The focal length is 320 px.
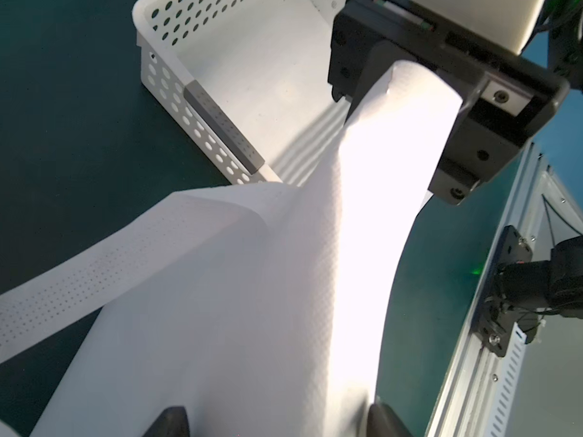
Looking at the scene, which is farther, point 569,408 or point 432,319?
point 569,408

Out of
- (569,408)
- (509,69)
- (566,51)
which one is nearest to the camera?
(509,69)

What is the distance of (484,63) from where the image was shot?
144mm

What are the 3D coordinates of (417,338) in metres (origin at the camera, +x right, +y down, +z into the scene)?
(0.157, 0.141, 0.408)

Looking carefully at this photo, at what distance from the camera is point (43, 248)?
239mm

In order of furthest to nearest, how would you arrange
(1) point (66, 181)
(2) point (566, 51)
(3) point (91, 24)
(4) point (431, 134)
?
1. (3) point (91, 24)
2. (1) point (66, 181)
3. (2) point (566, 51)
4. (4) point (431, 134)

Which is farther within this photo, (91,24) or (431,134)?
(91,24)

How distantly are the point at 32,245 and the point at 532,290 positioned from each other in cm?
56.2

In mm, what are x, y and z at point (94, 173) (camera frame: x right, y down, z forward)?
(-166, -35, 266)

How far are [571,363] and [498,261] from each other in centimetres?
23.6

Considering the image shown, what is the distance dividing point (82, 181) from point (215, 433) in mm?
243

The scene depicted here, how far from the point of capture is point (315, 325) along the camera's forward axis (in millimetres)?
88

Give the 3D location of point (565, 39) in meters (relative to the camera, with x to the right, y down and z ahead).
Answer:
(0.135, -0.083, 0.166)

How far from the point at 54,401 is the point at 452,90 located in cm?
30.3

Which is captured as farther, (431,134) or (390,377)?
(390,377)

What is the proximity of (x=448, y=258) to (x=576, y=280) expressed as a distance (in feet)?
0.45

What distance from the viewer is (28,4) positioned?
0.870ft

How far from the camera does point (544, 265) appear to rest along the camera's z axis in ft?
1.45

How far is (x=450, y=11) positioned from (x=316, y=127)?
0.817ft

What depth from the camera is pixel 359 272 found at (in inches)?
3.75

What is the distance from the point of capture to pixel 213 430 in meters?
0.09

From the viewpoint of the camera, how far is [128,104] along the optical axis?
0.29 meters

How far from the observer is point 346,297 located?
3.57 inches
